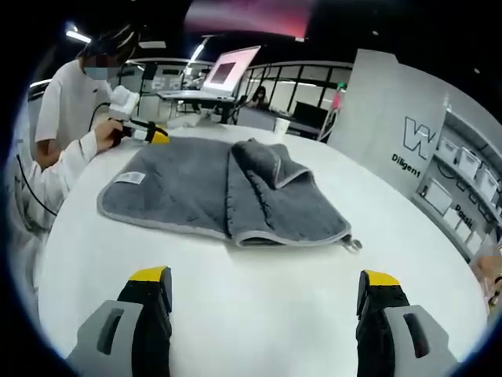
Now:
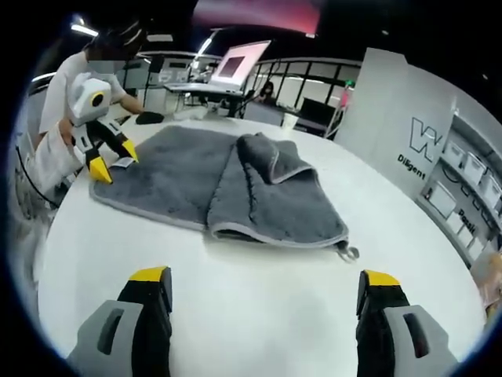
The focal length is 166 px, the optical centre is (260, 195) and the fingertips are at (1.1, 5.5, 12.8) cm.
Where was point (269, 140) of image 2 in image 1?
[265, 146]
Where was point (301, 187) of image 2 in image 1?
[300, 189]
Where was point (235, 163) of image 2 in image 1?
[236, 171]
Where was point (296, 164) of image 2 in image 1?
[294, 168]
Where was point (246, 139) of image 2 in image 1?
[243, 146]
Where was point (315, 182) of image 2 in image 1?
[311, 183]
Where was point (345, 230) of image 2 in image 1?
[348, 225]
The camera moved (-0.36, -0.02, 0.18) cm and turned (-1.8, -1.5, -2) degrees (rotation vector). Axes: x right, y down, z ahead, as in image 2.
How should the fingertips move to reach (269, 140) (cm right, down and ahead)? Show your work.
Match in image 1: (265, 146)
Lens distortion: small
Corrected for the turn = (265, 146) rotated by (1.8, 1.5, 2) degrees = (271, 140)
Parallax in x = 271 - 269 = 2 px, too small to triangulate
Estimated depth ≈ 29.7 cm
Right of the camera ≈ 1.7 cm
Down from the camera ≈ -10.1 cm
Offset = (right, down, depth) - fingertips = (1.7, -10.1, 29.7) - (1.1, 5.5, 12.8) = (0.6, -15.6, 16.9) cm
Would the fingertips close on that exact spot? no
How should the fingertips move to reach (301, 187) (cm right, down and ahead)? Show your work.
Match in image 1: (300, 189)
Lens distortion: small
Corrected for the turn = (300, 189) rotated by (1.8, 1.5, 2) degrees = (305, 185)
Parallax in x = 305 - 301 = 4 px, too small to triangulate
Estimated depth ≈ 24.8 cm
Right of the camera ≈ 6.3 cm
Down from the camera ≈ -1.2 cm
Offset = (right, down, depth) - fingertips = (6.3, -1.2, 24.8) - (1.1, 5.5, 12.8) = (5.2, -6.7, 12.0) cm
Would the fingertips close on that exact spot? no
